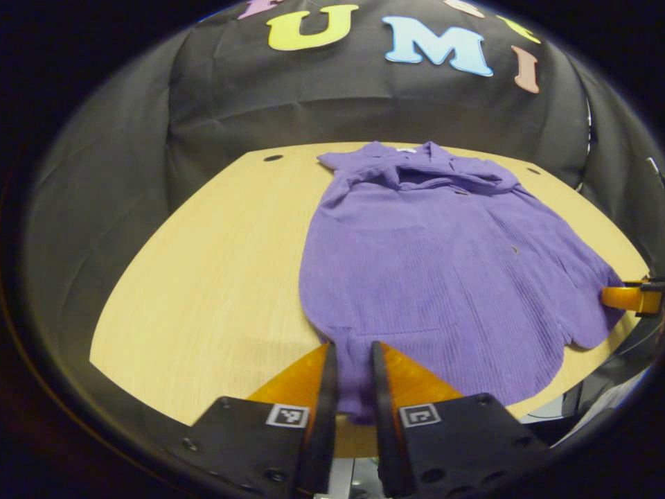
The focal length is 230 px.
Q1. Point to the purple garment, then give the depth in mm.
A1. <439, 263>, 213mm

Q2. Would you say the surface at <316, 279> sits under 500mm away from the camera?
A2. yes

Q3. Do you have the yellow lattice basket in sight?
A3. no

